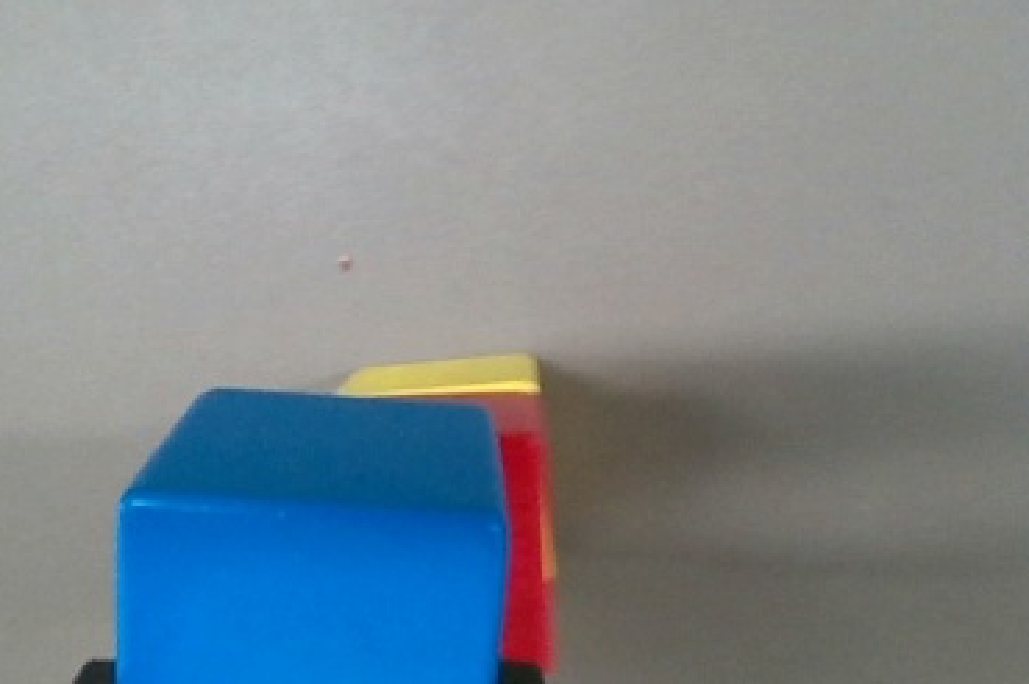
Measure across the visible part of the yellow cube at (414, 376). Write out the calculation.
Real span ≈ 5.2 cm
Endpoints: (348, 379), (537, 373)
Span in the image = sqrt((537 - 348)^2 + (379 - 373)^2) = 189 px
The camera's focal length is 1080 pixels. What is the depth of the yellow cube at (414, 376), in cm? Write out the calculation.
Distance from the camera = focal length * real span / span in the image = 1080 * 5.2 / 189 = 29.7 cm
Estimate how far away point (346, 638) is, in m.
0.13
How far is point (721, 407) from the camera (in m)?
0.29
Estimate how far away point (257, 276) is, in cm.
30.2
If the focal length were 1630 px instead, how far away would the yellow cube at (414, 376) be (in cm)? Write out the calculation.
Distance from the camera = focal length * real span / span in the image = 1630 * 5.2 / 189 = 44.8 cm
